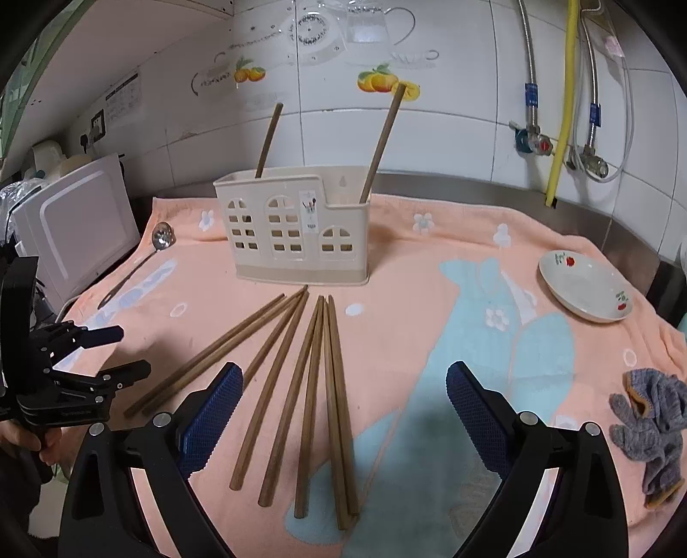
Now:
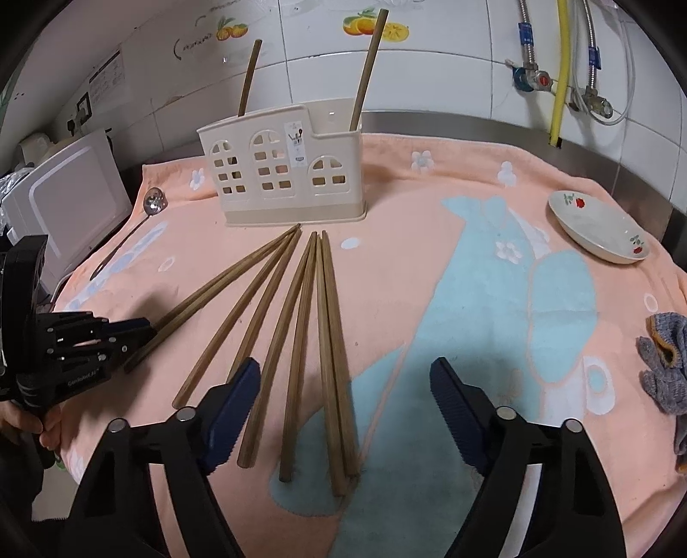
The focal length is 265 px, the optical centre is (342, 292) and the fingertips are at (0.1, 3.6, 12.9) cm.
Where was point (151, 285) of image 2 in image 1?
[163, 328]
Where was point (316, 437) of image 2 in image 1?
[324, 484]
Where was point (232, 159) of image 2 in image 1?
[246, 217]
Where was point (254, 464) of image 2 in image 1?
[271, 504]
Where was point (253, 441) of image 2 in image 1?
[271, 486]
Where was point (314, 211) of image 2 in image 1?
[321, 274]
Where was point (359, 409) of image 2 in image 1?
[360, 462]
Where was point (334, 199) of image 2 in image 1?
[340, 265]
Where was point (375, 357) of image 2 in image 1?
[374, 419]
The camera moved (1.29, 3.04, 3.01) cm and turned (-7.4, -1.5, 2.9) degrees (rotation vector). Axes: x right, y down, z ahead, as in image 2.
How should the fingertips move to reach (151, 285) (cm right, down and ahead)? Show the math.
In image 1: (163, 328)
Lens distortion: too large to triangulate
Depth ≈ 25.9 cm
Right of the camera ≈ -23.0 cm
Down from the camera ≈ -0.8 cm
Offset = (right, down, depth) - fingertips = (-23.0, -0.8, 25.9) - (0.1, 3.6, 12.9) = (-23.1, -4.4, 13.0) cm
Between the fingers? no
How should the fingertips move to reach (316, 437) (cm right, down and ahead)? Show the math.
In image 1: (324, 484)
Lens distortion: large, but it has little effect on this depth
With the camera's turn undone = (324, 484) rotated by (7.4, 1.5, -2.9) degrees = (340, 436)
Shift in x = 340 - 316 = 24 px
Pixels from centre = 340 - 342 = -2 px
Depth = (focal length · move right - pixels from centre · move ahead) / shift = (265 · 1.29 - (-2) · 3.01) / 24 = (341.85 - (-6.02)) / 24 = 347.87 / 24 = 14.5 cm
Right of the camera ≈ -1.6 cm
Down from the camera ≈ 9.0 cm
Offset = (right, down, depth) - fingertips = (-1.6, 9.0, 14.5) - (0.1, 3.6, 12.9) = (-1.7, 5.4, 1.6) cm
Between the fingers? no
